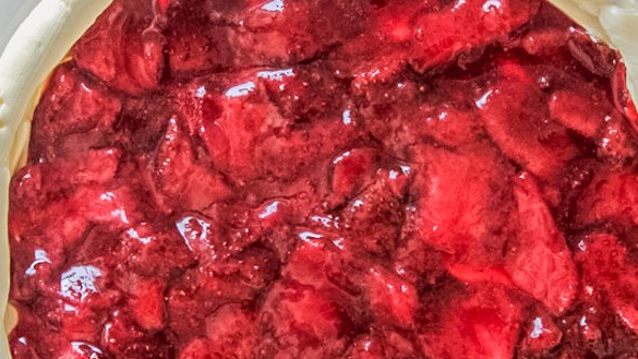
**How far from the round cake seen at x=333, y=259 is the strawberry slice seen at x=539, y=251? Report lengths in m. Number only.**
0.045

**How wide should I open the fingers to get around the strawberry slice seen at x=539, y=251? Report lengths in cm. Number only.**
1.4

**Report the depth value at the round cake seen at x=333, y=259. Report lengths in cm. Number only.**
36.9

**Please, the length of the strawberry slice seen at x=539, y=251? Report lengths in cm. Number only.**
3.2

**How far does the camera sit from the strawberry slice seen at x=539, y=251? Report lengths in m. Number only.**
0.368

